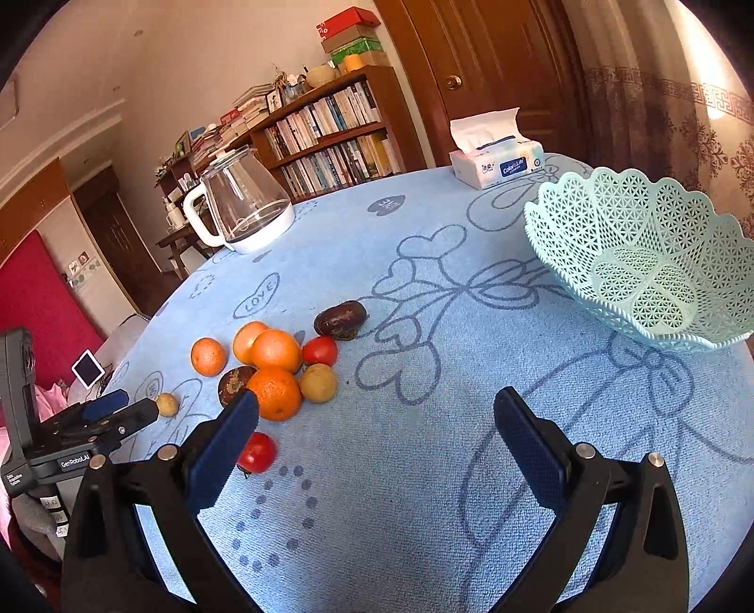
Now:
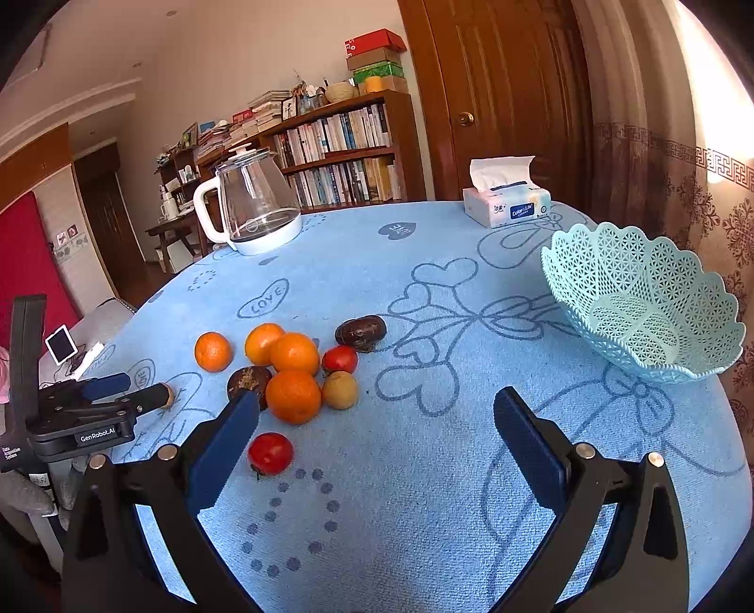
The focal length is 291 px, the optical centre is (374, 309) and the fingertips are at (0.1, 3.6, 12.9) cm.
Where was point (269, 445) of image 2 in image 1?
[252, 444]
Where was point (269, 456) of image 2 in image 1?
[253, 455]
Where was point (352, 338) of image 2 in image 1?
[328, 328]
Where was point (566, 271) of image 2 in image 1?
[560, 227]
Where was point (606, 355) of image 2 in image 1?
[606, 323]
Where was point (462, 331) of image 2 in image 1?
[447, 306]
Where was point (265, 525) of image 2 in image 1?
[250, 522]
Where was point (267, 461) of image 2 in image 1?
[251, 460]
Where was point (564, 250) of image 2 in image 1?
[555, 203]
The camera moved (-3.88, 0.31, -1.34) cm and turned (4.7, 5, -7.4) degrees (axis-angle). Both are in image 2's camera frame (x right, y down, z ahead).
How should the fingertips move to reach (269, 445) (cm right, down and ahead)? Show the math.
Same point in image 1: (252, 444)
Lens distortion: too large to triangulate
Depth by eye: about 15.6 cm
Right of the camera: about -6.4 cm
Down from the camera: about 8.4 cm
From the fingertips = (right, down, depth) - fingertips = (-6.4, 8.4, 15.6) - (0.1, 3.6, 12.9) = (-6.5, 4.8, 2.7) cm
If I closed now, would that point be between the fingertips? no
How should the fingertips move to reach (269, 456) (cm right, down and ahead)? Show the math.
Same point in image 1: (253, 455)
Lens distortion: too large to triangulate
Depth by eye: about 15.1 cm
Right of the camera: about -6.3 cm
Down from the camera: about 8.9 cm
From the fingertips = (right, down, depth) - fingertips = (-6.3, 8.9, 15.1) - (0.1, 3.6, 12.9) = (-6.4, 5.3, 2.2) cm
If I closed now, would that point be between the fingertips? no
